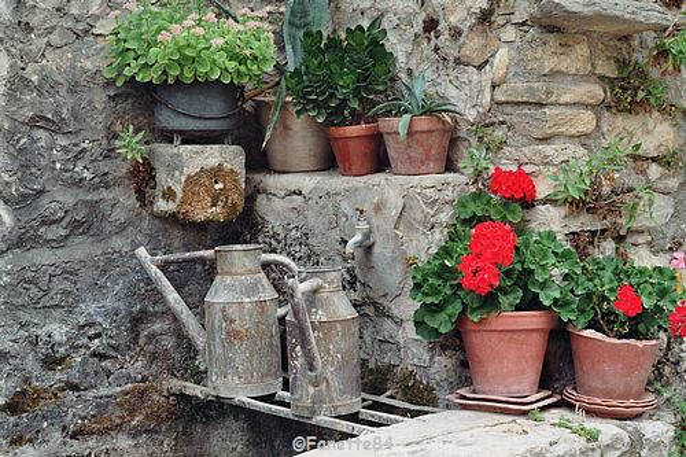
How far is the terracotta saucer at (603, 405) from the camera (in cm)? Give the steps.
Endpoints: (561, 398), (657, 400)
True size: about 26.0 cm
Size in pixels = sqrt((657 - 561)^2 + (400 - 398)^2) = 96 px
Focal length: about 970 px
Depth = focal length * true size / size in pixels = 970 * 26.0 / 96 = 262.7 cm
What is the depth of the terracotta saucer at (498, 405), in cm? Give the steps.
Endpoints: (450, 400), (559, 400)
True size: about 30.5 cm
Size in pixels = 559 - 450 = 109 px
Depth = focal length * true size / size in pixels = 970 * 30.5 / 109 = 271.4 cm
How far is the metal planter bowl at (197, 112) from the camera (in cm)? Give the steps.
Endpoints: (152, 108), (240, 108)
True size: about 29.2 cm
Size in pixels = 240 - 152 = 88 px
Depth = focal length * true size / size in pixels = 970 * 29.2 / 88 = 321.9 cm
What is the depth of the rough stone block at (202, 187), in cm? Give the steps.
Endpoints: (154, 182), (246, 182)
True size: about 30.6 cm
Size in pixels = 246 - 154 = 92 px
Depth = focal length * true size / size in pixels = 970 * 30.6 / 92 = 322.6 cm
